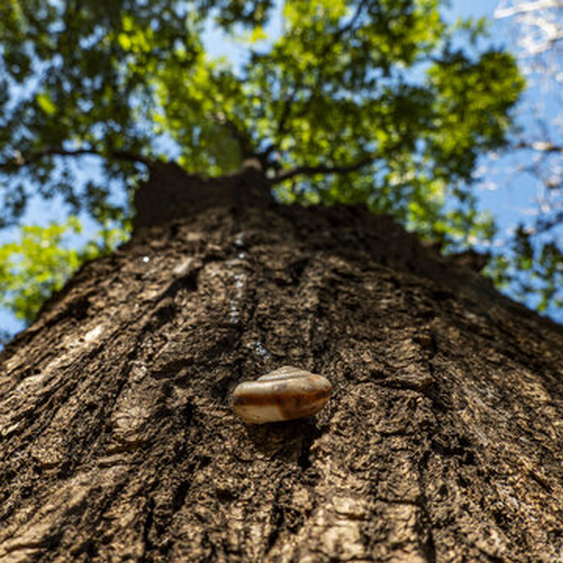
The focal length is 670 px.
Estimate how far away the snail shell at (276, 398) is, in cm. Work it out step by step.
Opposite edges: (231, 406), (332, 386)
True size ≈ 2.4 cm
Apparent size = √((332 - 231)² + (406 - 386)²) = 103 px
Distance from the camera = focal length × true size / apparent size = 670 × 2.4 / 103 = 15.6 cm
